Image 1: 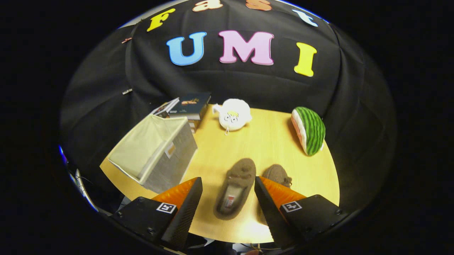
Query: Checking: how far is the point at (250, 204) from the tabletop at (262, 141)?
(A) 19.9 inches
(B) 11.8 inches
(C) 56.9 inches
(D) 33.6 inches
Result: B
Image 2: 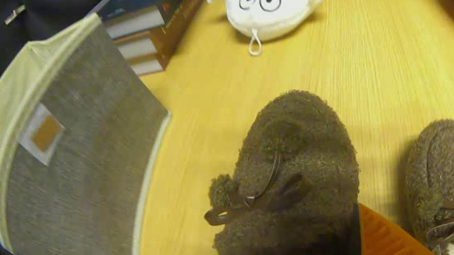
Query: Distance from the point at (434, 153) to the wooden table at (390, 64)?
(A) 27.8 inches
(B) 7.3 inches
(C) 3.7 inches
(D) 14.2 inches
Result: B
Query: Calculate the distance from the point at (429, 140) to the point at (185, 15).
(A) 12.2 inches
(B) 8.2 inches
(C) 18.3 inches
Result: C
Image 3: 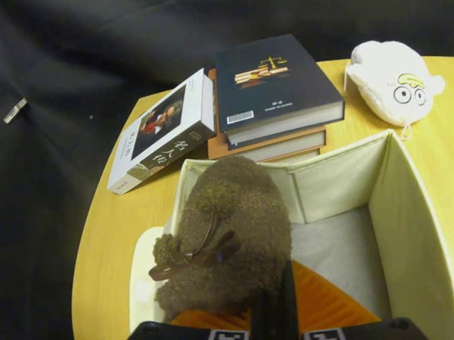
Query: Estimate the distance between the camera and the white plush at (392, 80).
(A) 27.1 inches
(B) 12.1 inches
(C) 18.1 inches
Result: B
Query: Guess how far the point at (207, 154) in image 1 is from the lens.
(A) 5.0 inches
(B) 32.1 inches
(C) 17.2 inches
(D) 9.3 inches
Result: C
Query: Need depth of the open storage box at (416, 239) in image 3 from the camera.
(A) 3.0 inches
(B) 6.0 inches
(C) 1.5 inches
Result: B
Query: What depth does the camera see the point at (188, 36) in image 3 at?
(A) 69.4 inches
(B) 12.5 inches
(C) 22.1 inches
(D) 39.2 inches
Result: C
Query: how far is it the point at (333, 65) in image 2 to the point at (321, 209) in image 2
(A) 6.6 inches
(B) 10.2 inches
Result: B
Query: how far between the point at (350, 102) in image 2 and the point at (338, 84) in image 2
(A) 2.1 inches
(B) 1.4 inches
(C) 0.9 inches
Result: B
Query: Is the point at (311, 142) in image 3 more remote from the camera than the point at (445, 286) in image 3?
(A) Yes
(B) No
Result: A
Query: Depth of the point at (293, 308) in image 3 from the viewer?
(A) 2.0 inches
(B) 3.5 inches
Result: B
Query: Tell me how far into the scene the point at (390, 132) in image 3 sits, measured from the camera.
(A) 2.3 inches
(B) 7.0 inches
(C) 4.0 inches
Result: B
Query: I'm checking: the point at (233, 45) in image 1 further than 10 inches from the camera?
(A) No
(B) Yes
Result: B
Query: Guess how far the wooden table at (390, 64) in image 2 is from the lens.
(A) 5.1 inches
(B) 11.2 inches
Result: B
